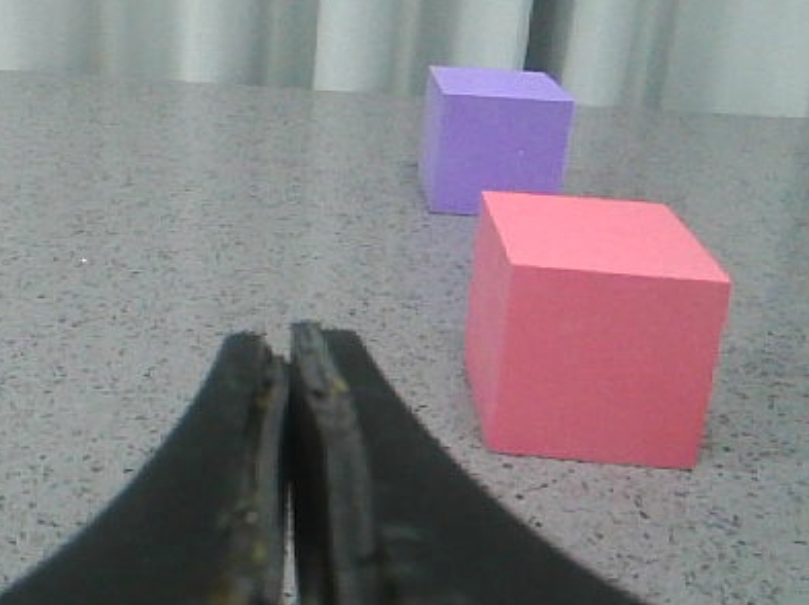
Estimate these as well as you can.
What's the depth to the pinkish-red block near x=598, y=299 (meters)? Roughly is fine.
About 0.28 m.

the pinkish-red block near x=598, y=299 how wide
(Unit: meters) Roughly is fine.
About 0.08 m.

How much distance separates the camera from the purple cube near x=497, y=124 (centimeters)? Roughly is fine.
About 47 cm.

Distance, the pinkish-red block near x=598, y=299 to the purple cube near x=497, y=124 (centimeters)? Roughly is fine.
About 20 cm.

